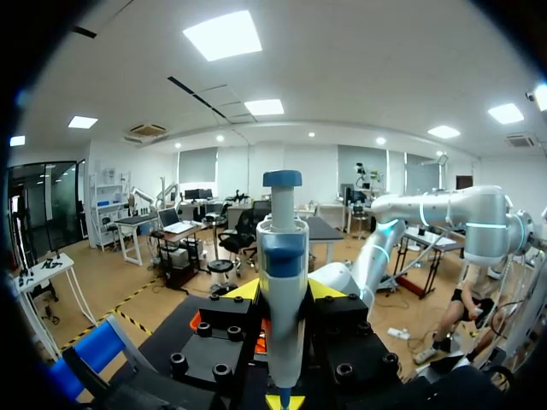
Answer this for the image: point (375,120) closer to the camera than point (415,190)? Yes or no?
Answer:
yes
Tell me how far into the scene point (413,175) sits, measured from the camera.
Answer:
4.53 m
Is point (429,263) nearer to the point the photo was taken from than point (169,153)? Yes or no?
Answer:
yes
Does point (250,219) sit beyond the 1.7 m mark from the camera? Yes or no?
Answer:
yes
For this image, is point (172,331) less than 1 m away from the camera? Yes or no?
Answer:
yes
Estimate the true distance between point (250,219) and point (375,120).
Answer:
3.10 m
